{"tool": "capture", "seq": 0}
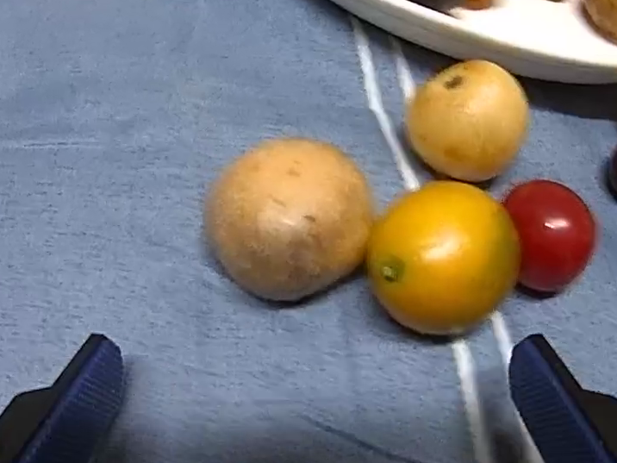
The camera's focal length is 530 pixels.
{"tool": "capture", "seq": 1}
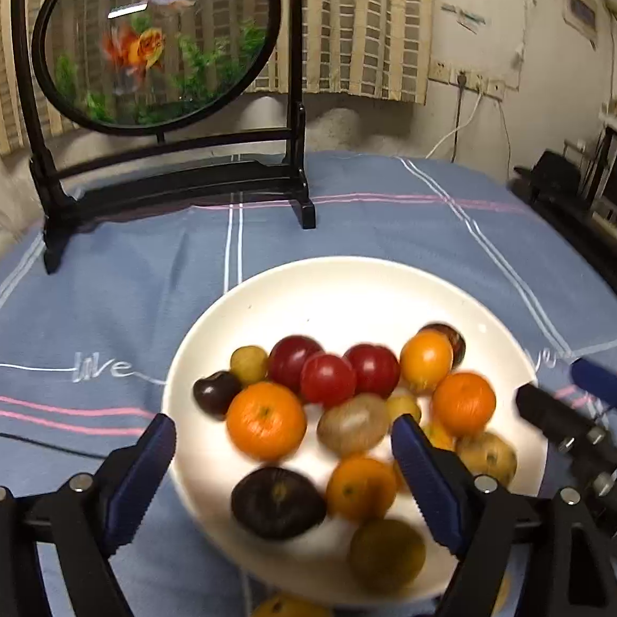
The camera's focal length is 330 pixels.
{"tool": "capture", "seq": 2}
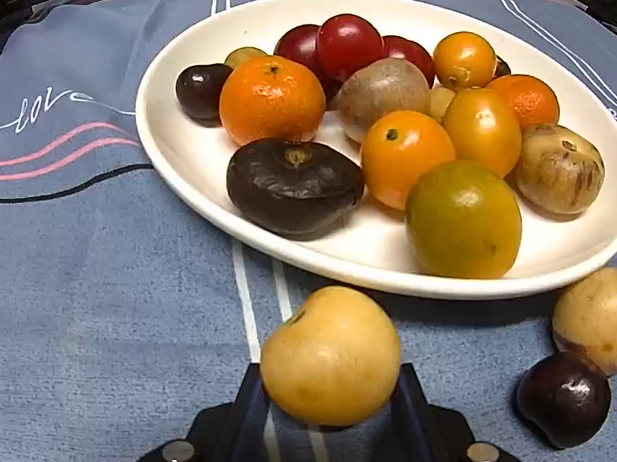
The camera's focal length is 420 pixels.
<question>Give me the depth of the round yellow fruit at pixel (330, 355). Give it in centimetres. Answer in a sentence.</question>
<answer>The depth of the round yellow fruit at pixel (330, 355) is 10cm.</answer>
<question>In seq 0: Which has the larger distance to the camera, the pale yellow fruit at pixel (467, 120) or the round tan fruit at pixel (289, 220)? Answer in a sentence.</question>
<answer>Comparing the round tan fruit at pixel (289, 220) and the pale yellow fruit at pixel (467, 120), the more distant object is the pale yellow fruit.</answer>
